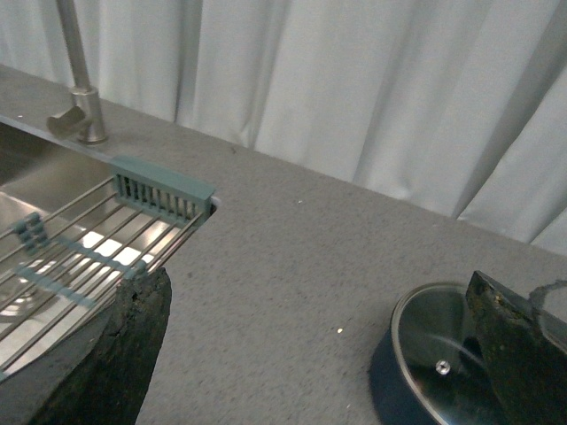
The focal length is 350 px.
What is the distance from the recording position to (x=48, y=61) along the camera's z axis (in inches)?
30.87

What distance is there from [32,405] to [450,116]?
0.583 metres

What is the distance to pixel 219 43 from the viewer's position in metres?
0.599

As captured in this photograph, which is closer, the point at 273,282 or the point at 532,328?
the point at 532,328

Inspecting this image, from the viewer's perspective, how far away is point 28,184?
700mm

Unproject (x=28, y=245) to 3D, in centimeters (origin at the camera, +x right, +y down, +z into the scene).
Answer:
(-36.5, 4.0, 50.2)

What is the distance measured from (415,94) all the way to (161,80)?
47.2cm

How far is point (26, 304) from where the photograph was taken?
0.456 m

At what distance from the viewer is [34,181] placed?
27.48 inches

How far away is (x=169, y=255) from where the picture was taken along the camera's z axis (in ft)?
1.777

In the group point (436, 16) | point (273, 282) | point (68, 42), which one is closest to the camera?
point (273, 282)

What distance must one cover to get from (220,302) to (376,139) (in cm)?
38.9

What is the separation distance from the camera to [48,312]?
1.475ft

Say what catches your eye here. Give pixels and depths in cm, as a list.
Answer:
- steel sink [53, 257]: 51.4 cm
- tap [79, 88]: 57.3 cm

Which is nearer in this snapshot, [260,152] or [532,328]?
[532,328]

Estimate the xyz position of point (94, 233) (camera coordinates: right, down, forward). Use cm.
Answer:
(-30.4, 2.5, 56.5)

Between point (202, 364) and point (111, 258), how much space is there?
0.265 metres

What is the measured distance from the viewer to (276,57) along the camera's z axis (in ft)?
1.933
